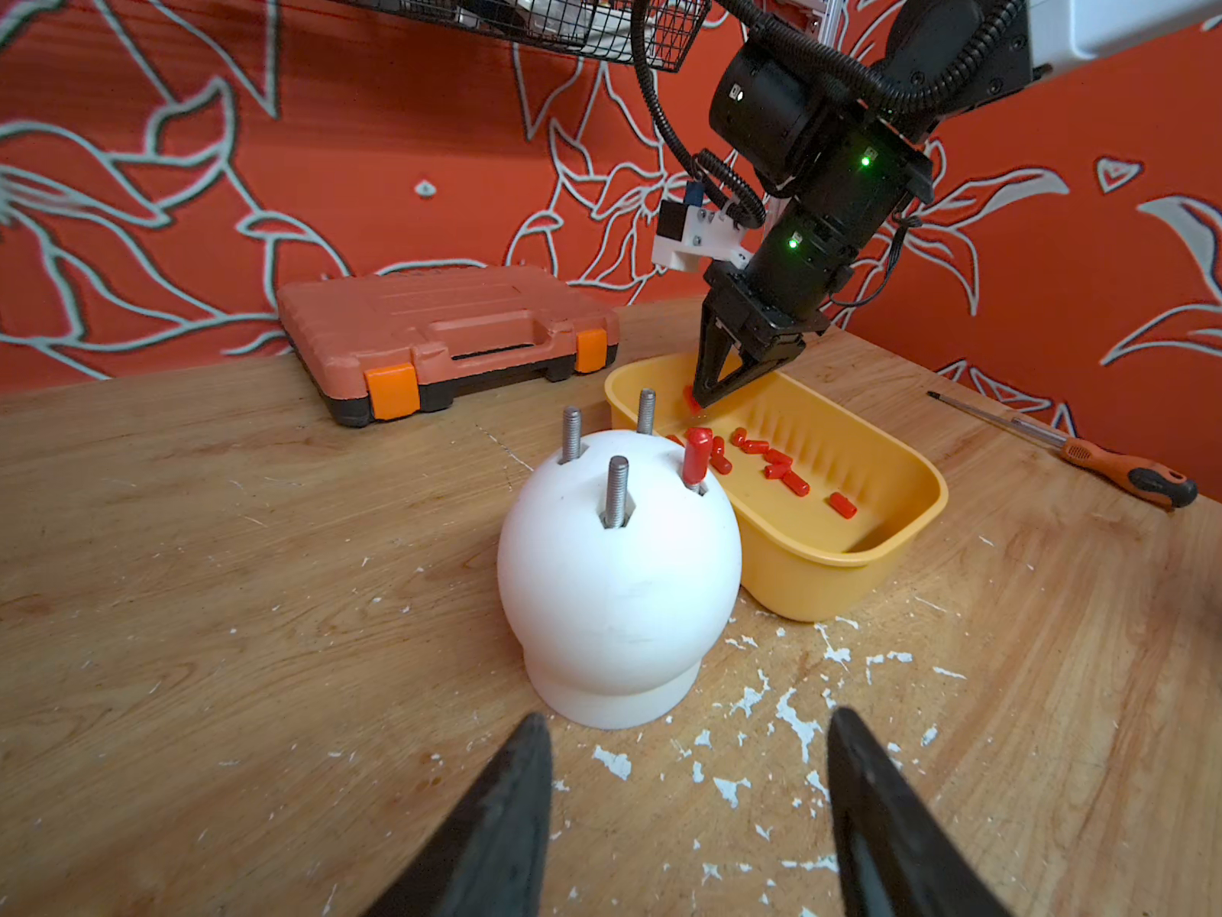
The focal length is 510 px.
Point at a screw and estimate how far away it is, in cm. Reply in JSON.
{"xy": [612, 520], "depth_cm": 20.4}
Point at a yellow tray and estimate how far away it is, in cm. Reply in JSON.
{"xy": [816, 558], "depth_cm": 27.0}
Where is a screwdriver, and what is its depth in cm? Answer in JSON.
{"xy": [1137, 475], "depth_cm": 49.8}
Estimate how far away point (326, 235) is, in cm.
49.4
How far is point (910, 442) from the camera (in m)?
0.53
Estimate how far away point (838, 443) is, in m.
0.42
